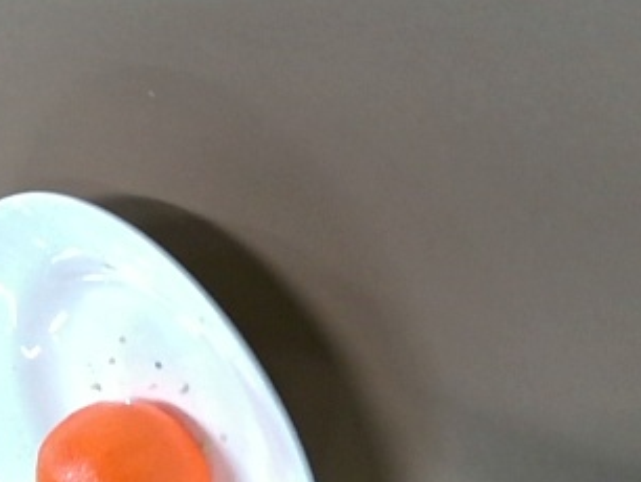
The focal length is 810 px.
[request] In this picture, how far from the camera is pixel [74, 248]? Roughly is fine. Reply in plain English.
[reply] Approximately 31 cm.
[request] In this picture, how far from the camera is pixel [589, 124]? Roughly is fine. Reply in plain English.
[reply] Approximately 21 cm.
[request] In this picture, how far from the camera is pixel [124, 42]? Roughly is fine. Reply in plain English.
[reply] Approximately 29 cm.
